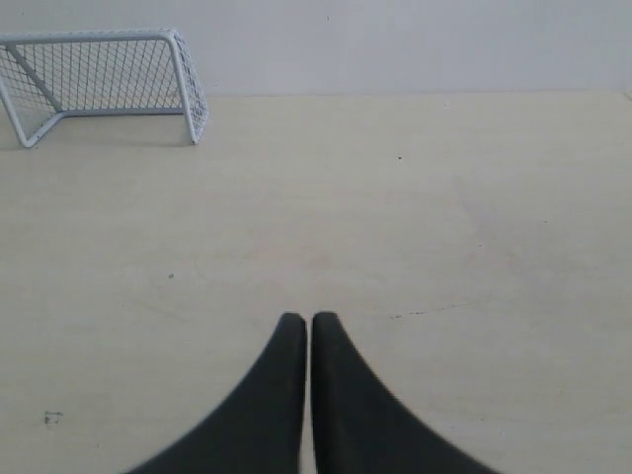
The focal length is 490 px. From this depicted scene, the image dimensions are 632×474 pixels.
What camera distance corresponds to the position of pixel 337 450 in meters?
0.065

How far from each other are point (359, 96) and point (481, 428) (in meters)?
0.505

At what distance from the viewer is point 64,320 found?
355mm

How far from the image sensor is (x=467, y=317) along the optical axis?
34.7 cm

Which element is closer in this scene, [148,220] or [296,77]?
[148,220]

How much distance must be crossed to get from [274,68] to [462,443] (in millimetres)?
541

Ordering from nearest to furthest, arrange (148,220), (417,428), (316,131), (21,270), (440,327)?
1. (417,428)
2. (440,327)
3. (21,270)
4. (148,220)
5. (316,131)

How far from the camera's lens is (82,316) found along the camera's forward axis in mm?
358

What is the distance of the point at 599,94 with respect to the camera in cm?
66.9

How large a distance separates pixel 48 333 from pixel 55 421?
76 mm

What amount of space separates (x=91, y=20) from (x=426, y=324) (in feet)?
1.926

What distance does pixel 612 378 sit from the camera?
30.3cm

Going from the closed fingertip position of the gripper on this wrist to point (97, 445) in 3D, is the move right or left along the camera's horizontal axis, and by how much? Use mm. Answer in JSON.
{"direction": "left", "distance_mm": 122}

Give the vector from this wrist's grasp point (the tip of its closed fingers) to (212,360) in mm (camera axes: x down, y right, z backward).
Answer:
(63, -67, -202)

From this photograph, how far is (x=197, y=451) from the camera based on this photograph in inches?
2.46

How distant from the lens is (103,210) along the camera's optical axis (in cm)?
46.8

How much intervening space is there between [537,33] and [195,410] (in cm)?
61.0

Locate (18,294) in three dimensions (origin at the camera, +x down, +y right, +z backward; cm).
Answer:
(5.9, -22.8, -37.8)

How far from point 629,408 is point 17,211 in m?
0.517

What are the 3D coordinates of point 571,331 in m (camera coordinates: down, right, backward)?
(0.078, 0.175, -0.334)

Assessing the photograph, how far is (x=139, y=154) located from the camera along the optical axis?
56.2 cm

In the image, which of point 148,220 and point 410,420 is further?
point 148,220

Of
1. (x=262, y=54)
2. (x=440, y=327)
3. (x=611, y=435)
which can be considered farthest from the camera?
(x=262, y=54)

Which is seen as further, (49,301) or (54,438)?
(49,301)

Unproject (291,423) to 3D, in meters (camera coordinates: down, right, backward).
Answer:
(0.030, -0.003, -0.072)

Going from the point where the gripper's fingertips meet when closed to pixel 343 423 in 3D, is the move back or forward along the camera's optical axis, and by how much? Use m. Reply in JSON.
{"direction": "back", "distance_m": 0.048}

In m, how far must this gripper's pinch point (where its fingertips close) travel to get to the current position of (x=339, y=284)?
0.258
